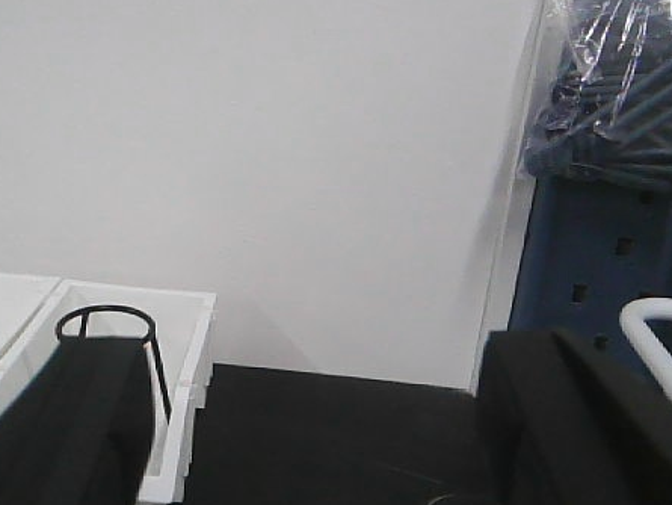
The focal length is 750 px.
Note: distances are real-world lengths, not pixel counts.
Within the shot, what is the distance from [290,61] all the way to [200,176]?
0.509 feet

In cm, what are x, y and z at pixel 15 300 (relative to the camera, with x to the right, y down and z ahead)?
(-32.2, 4.8, 75.8)

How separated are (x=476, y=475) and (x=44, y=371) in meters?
0.68

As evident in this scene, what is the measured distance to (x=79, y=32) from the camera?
0.73m

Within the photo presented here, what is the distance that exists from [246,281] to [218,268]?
1.38 inches

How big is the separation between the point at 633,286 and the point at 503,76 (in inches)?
10.22

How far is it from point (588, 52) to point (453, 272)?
0.894ft

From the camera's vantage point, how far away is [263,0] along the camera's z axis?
72.1cm

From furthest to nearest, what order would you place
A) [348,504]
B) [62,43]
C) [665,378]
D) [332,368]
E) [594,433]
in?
[332,368], [62,43], [348,504], [665,378], [594,433]

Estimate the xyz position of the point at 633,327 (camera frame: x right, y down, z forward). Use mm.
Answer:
(240, 60, 626)

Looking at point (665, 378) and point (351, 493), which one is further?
point (351, 493)

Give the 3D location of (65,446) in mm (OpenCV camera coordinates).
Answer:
(-31, 22, 87)

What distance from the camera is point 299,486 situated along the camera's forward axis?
69.0 centimetres

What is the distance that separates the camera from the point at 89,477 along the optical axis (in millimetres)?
84

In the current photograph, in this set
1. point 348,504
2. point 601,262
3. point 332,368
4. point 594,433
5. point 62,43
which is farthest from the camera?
point 332,368

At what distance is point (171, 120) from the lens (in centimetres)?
76.4

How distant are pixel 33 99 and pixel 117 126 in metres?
0.09

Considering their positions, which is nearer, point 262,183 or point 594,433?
point 594,433

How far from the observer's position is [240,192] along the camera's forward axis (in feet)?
2.60

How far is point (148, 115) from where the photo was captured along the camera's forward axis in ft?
2.50

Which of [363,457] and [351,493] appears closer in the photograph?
[351,493]

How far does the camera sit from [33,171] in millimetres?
783

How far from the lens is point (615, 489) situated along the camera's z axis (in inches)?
3.33
